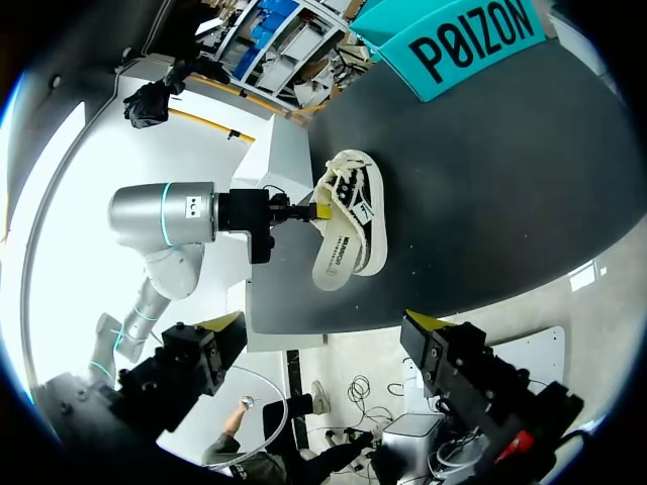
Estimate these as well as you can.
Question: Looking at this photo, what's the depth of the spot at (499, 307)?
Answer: 64.4 centimetres

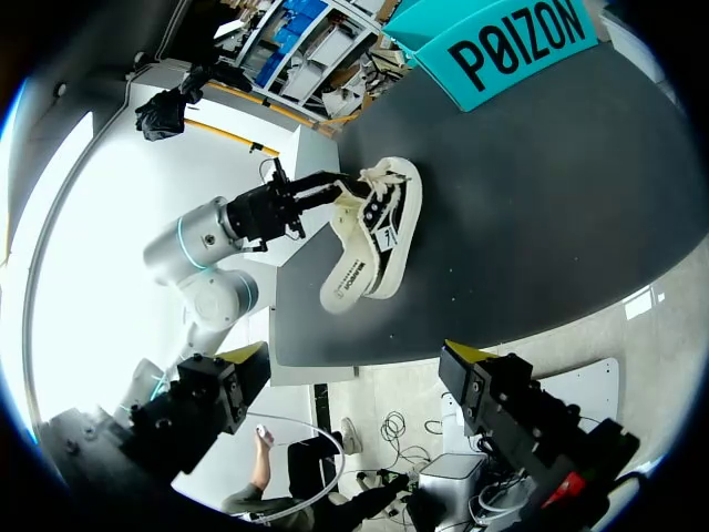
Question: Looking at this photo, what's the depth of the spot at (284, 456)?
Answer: 124.4 centimetres

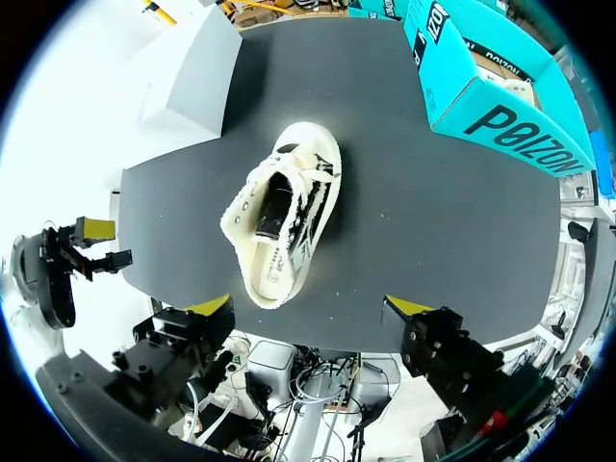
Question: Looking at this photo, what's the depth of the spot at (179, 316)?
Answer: 6.2 centimetres

